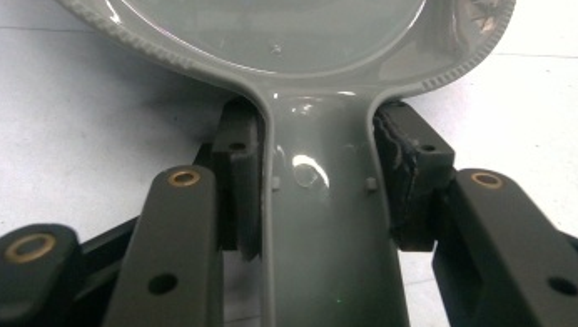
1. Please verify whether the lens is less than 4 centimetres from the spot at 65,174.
no
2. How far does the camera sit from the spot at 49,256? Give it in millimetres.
It's roughly 55 millimetres from the lens.
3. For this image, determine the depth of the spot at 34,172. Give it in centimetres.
10.0 centimetres from the camera.
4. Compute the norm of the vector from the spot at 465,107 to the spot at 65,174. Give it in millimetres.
They're about 149 millimetres apart.
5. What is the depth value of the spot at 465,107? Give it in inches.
6.0 inches or so.
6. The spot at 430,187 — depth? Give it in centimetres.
8.0 centimetres from the camera.
